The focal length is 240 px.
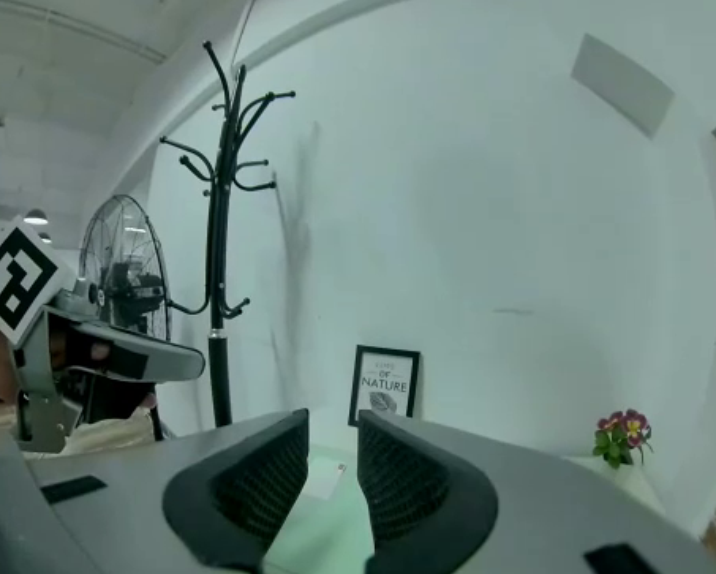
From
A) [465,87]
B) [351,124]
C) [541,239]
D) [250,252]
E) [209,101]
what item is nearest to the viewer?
[541,239]

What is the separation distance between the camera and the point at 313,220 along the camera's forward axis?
2.206 ft

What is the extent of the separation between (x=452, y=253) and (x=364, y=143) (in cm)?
38.2

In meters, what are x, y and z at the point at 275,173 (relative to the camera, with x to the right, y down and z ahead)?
(-0.273, -0.391, 0.745)

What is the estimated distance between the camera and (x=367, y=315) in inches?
23.38

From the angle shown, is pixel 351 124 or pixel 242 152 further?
pixel 242 152

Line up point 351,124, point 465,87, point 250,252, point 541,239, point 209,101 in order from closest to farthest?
point 541,239, point 465,87, point 351,124, point 250,252, point 209,101

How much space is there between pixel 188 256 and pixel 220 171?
70.6cm

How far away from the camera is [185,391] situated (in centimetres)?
101.7

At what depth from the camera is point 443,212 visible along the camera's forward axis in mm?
520

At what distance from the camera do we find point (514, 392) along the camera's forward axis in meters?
0.440

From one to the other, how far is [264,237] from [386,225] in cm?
42.2

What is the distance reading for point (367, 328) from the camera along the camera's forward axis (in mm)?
593

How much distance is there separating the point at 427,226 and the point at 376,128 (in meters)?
0.314

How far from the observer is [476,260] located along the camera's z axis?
48.9 centimetres

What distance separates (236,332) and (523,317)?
88.8 cm

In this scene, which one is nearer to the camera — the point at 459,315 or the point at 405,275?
the point at 459,315

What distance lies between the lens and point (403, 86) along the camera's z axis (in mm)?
554

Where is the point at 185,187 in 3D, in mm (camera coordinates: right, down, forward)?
(-919, -554, 1058)

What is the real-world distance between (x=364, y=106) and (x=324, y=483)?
883mm

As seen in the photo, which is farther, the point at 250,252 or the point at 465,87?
the point at 250,252

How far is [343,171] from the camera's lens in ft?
2.073

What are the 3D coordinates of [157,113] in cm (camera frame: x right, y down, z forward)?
(-160.8, -147.3, 133.0)
